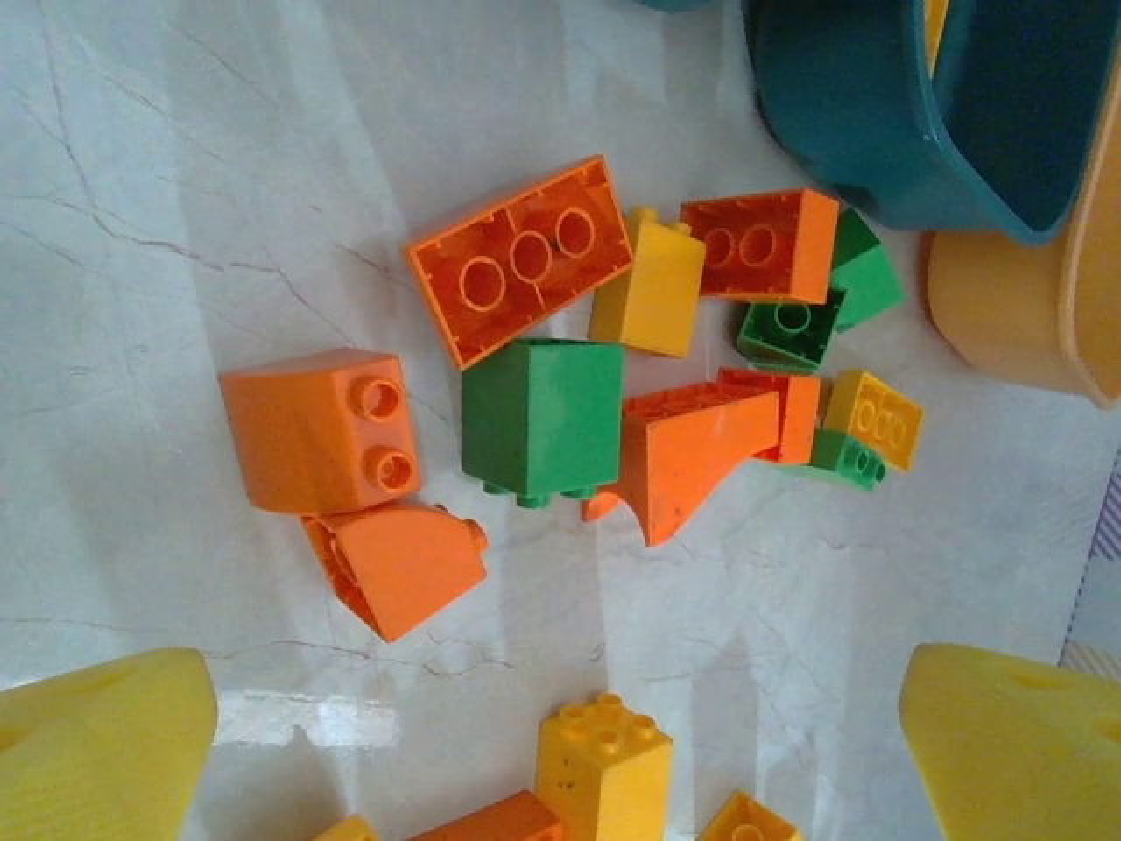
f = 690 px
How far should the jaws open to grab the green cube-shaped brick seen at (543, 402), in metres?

Roughly 0.043 metres.

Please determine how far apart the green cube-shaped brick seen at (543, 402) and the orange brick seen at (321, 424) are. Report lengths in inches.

They're about 2.1 inches apart.

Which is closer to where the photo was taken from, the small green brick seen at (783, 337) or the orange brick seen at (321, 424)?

Should be the orange brick.

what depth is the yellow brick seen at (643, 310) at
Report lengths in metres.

The camera is 0.211 metres from the yellow brick seen at (643, 310).

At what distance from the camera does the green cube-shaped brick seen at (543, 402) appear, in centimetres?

I'd estimate 17.2 centimetres.

